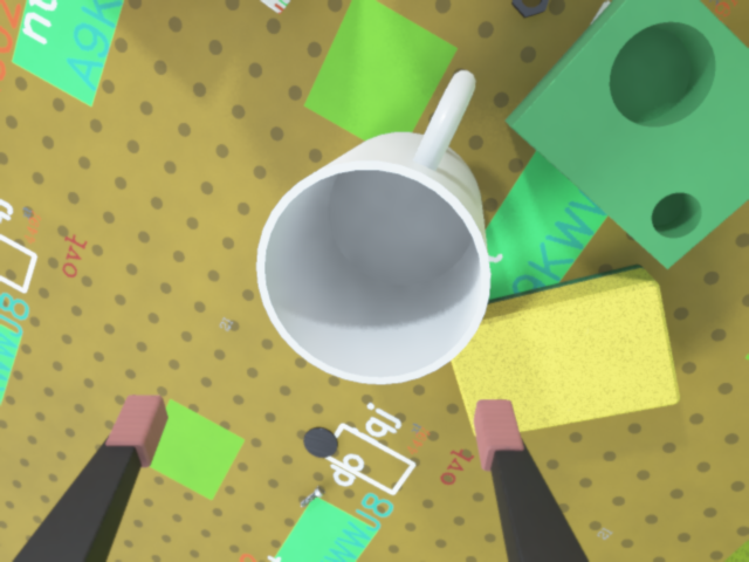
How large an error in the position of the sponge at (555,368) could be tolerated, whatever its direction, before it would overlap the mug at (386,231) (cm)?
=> 2 centimetres
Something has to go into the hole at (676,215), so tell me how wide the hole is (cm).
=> 2 centimetres
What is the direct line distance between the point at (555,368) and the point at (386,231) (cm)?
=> 12 centimetres
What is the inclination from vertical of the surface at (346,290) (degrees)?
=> 0°
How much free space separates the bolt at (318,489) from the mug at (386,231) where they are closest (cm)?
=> 16 centimetres
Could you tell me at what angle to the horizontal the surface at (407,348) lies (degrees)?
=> 90°
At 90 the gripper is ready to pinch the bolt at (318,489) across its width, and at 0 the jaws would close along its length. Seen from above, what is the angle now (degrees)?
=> 47°
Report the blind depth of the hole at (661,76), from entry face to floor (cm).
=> 3 centimetres
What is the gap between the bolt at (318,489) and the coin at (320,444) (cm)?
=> 2 centimetres
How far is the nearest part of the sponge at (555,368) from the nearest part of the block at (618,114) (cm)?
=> 1 centimetre
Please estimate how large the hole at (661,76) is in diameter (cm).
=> 4 centimetres
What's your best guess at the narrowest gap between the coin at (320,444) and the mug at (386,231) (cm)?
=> 11 centimetres
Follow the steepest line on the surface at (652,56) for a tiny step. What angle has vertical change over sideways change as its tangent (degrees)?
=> 0°
